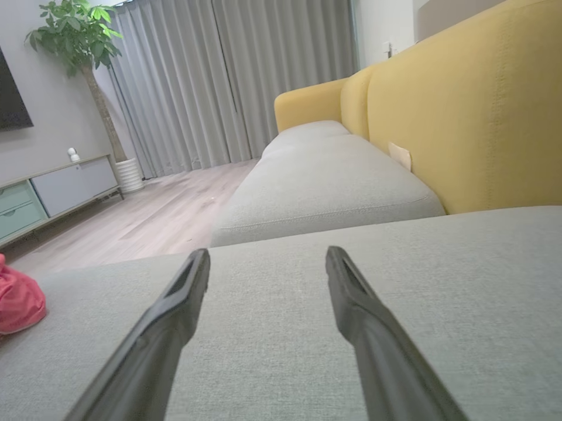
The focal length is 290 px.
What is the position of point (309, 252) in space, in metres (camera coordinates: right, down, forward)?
(0.040, 0.058, 0.397)

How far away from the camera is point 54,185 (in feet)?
7.229

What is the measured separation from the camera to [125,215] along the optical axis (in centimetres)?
240.9

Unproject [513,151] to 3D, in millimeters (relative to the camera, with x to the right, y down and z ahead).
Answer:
(401, -101, 519)

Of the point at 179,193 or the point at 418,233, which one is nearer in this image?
the point at 418,233

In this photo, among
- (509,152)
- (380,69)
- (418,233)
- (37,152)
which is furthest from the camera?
(37,152)

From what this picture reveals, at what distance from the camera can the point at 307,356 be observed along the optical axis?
0.753 feet

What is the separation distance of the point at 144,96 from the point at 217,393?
4277mm

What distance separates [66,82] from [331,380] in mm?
3903

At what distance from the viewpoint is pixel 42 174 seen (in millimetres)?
2119

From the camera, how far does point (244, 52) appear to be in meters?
3.545

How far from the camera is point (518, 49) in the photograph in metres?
0.478

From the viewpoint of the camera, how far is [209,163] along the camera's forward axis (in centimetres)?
400.7

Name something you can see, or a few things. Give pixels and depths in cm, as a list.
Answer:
- potted plant (82, 59): 295.8 cm
- TV cabinet (6, 199): 182.2 cm

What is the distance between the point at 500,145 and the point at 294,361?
1.747 feet

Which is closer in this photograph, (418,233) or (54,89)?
(418,233)

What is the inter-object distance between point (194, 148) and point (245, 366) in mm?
4022

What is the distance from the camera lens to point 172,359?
0.070 metres
